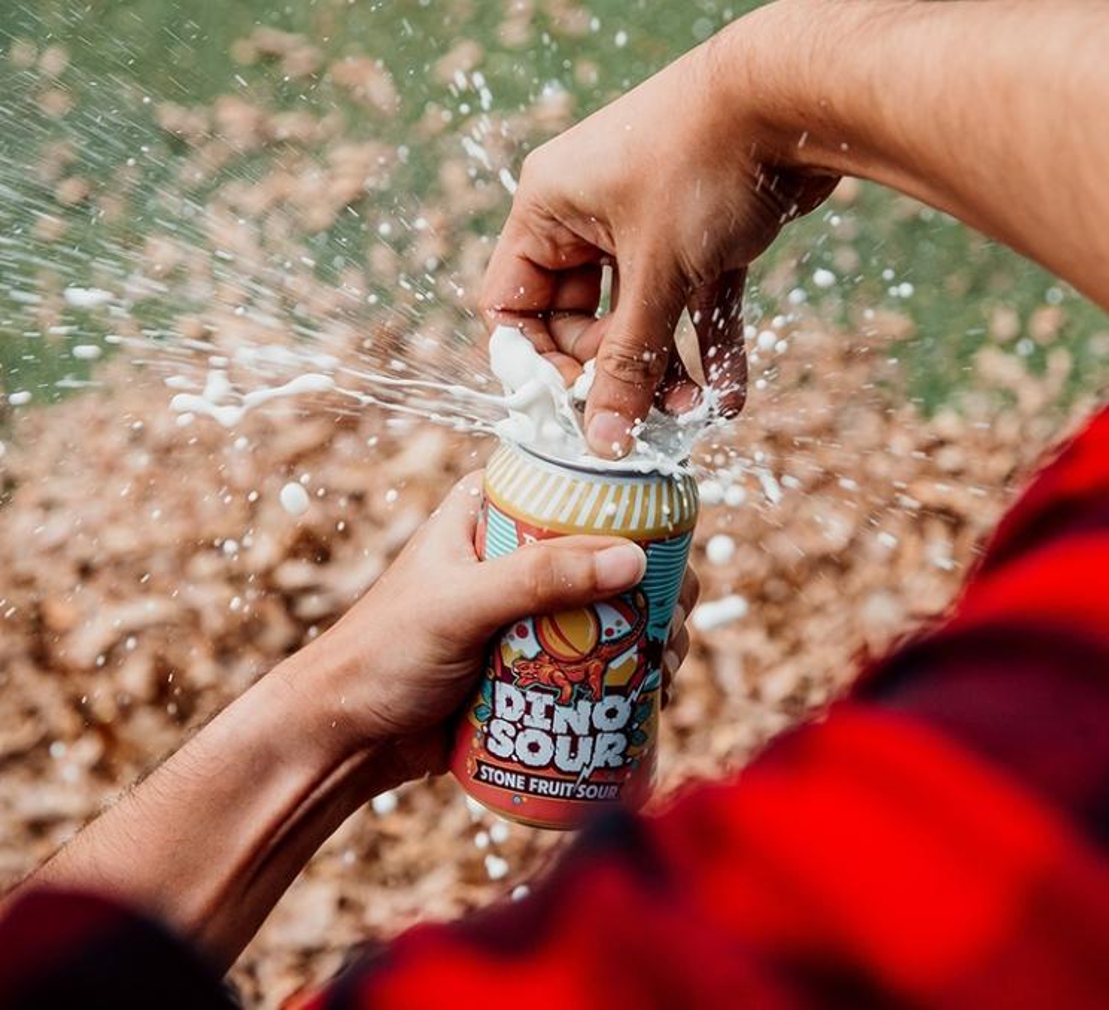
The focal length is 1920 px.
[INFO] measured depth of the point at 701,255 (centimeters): 63
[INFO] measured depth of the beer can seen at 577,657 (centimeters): 59
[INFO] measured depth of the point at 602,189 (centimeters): 63
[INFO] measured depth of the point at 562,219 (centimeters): 67
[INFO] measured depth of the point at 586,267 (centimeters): 71
